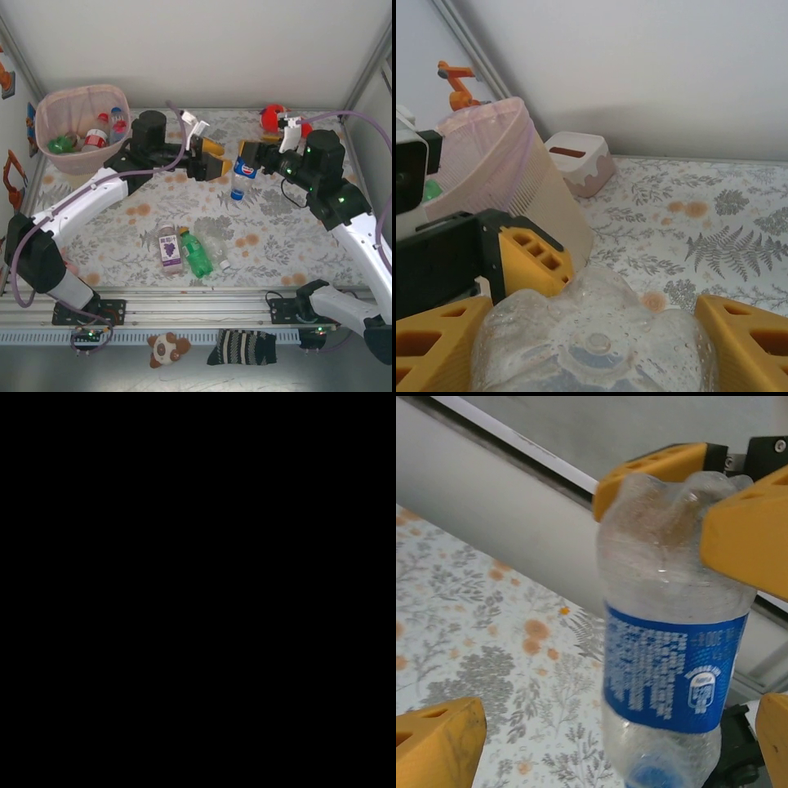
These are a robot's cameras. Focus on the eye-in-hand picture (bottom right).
Operator: How does the arm need to move the fingertips, in the gripper frame, to reach the blue label seen at [671, 669]? Answer in m. Roughly is fine.
Robot: 0.02 m to the right / 0.00 m up / 0.02 m forward
